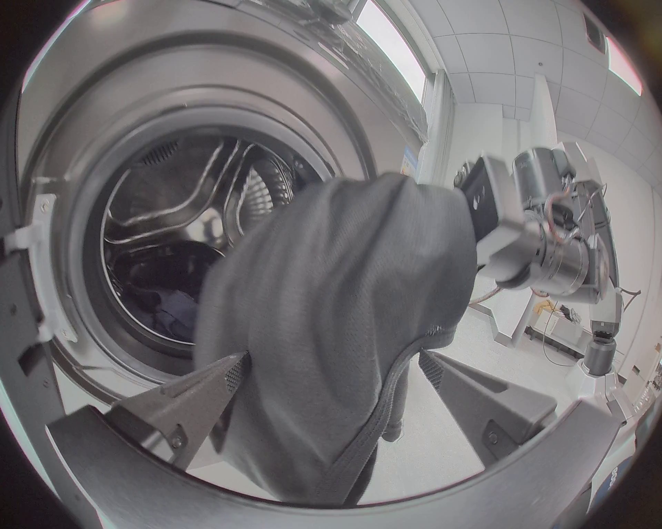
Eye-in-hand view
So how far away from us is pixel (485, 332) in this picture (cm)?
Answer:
134.6 centimetres.
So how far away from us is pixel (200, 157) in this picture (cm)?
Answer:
30.9 centimetres.
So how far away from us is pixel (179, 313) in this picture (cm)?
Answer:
22.7 centimetres.
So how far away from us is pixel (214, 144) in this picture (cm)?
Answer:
32.2 centimetres.
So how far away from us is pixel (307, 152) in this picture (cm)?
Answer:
16.5 centimetres.
